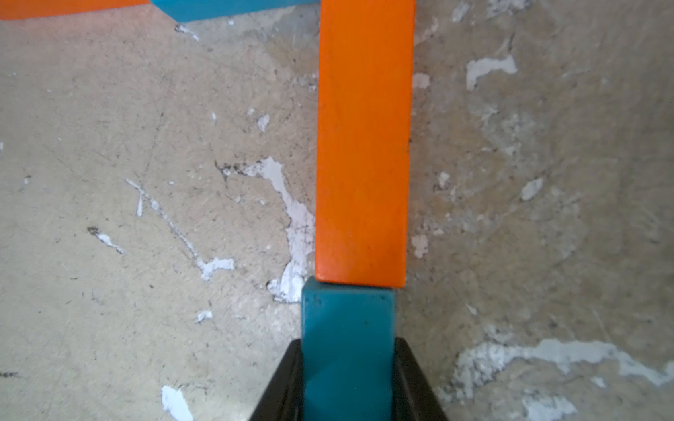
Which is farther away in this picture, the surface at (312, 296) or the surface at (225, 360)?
surface at (225, 360)
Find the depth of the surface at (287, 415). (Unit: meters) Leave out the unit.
0.072
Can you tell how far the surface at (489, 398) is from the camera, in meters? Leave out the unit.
0.094
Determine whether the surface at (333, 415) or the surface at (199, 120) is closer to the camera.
surface at (333, 415)
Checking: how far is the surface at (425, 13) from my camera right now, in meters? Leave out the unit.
0.089
